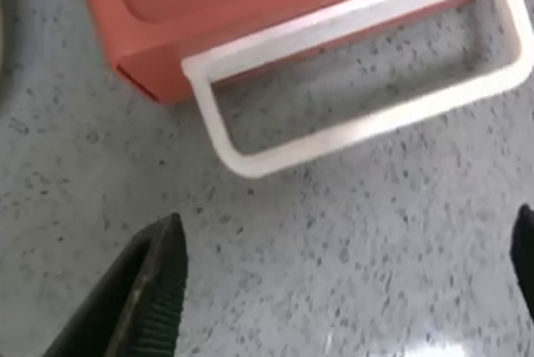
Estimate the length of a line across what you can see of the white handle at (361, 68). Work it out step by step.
True span: about 14.8 cm
Endpoints: (206, 123), (527, 11)
Apparent span = sqrt((527 - 206)^2 + (123 - 11)^2) = 340 px
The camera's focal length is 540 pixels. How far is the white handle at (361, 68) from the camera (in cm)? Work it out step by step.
Distance from the camera = focal length * true span / apparent span = 540 * 14.8 / 340 = 23.5 cm
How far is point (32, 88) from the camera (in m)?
0.27
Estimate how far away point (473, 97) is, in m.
0.23
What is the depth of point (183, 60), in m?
0.22
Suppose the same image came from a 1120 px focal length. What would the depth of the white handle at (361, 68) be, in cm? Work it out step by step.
Distance from the camera = focal length * true span / apparent span = 1120 * 14.8 / 340 = 48.8 cm
